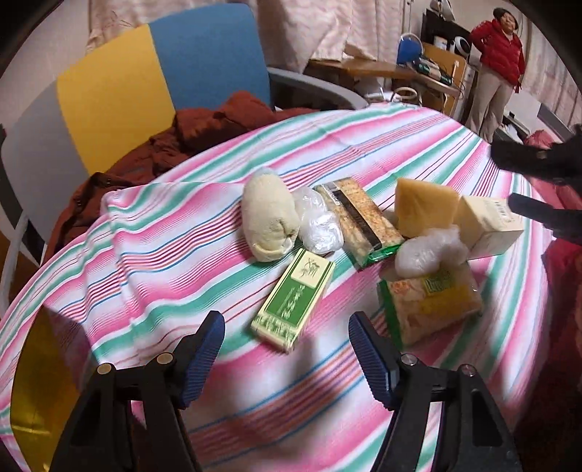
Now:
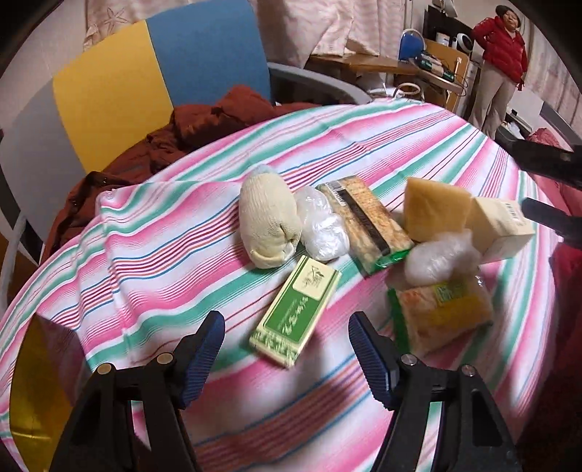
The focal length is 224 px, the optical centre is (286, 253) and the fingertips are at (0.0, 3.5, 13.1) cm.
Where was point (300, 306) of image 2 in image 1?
[298, 293]
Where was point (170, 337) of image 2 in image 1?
[176, 325]
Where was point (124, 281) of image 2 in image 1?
[132, 274]
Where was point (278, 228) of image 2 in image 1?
[278, 224]
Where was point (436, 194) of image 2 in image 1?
[425, 193]
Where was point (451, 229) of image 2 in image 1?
[439, 225]
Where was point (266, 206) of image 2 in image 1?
[267, 205]
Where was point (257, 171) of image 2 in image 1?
[259, 173]
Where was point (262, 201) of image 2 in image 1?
[263, 200]
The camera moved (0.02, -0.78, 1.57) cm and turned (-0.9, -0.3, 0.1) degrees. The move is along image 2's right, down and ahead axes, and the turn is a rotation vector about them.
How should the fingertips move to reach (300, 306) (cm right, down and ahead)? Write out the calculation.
Match in image 1: (298, 293)
Lens distortion: small
Corrected for the turn = (298, 293) rotated by (0.9, 0.3, -0.1) degrees = (299, 289)
Parallax in y = 289 - 306 = -17 px
Pixels from centre = 289 - 253 = 36 px
Depth = (focal length * move down - pixels from centre * move ahead) / parallax = (224 * (-0.78) - 36 * 1.57) / (-17) = (-174.72 - 56.52) / (-17) = -231.24 / (-17) = 13.6 cm
Right of the camera = (x - centre x) * depth / focal length = (300 - 286) * 13.6 / 224 = 0.8 cm
Down from the camera = (y - centre y) * depth / focal length = (306 - 253) * 13.6 / 224 = 3.2 cm
Offset = (right, down, depth) - fingertips = (0.8, 3.2, 13.6) - (0.0, 3.5, 13.1) = (0.8, -0.3, 0.5) cm
Between the fingers? maybe
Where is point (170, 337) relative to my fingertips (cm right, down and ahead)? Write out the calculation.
Match in image 1: (176, 325)
Lens distortion: too large to triangulate
Depth: about 14.1 cm
Right of the camera: about -8.6 cm
Down from the camera: about 6.2 cm
Offset = (right, down, depth) - fingertips = (-8.6, 6.2, 14.1) - (0.0, 3.5, 13.1) = (-8.6, 2.7, 1.0) cm
Between the fingers? no
